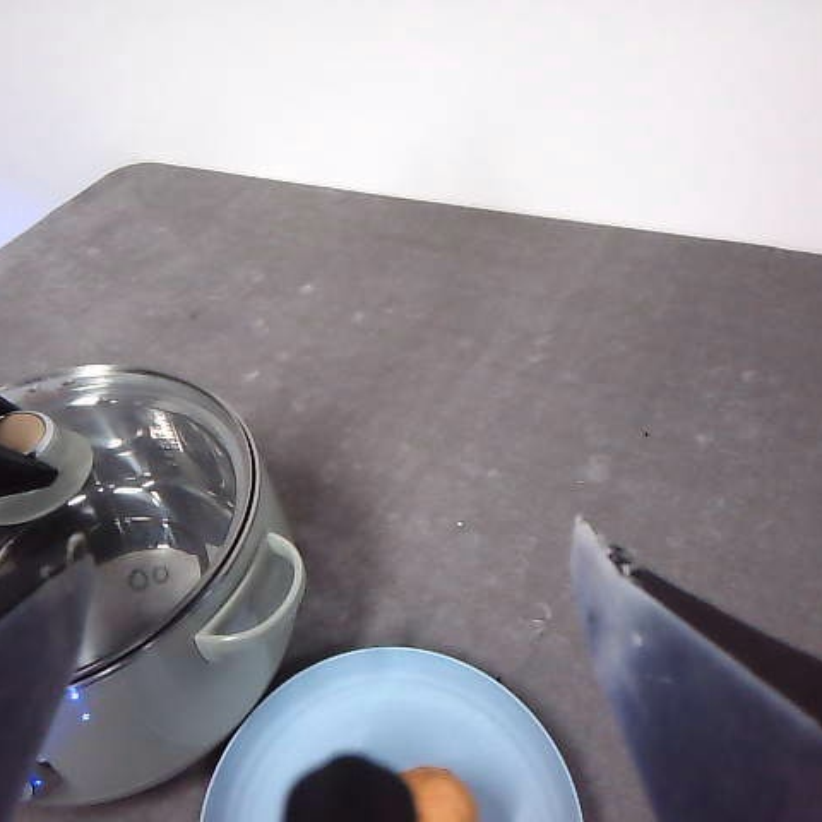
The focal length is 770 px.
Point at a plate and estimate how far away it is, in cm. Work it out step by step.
Position in the image: (405, 709)
Opposite edges: (237, 734), (547, 734)
Size in the image = 547 - 237 = 310 px
Physical size ≈ 17.5 cm
Depth = focal length · physical size / size in the image = 770 · 17.5 / 310 = 43.5 cm
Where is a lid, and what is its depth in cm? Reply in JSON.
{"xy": [161, 504], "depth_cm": 56.6}
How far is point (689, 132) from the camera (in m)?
0.721
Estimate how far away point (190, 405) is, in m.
0.511
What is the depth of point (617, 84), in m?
0.726
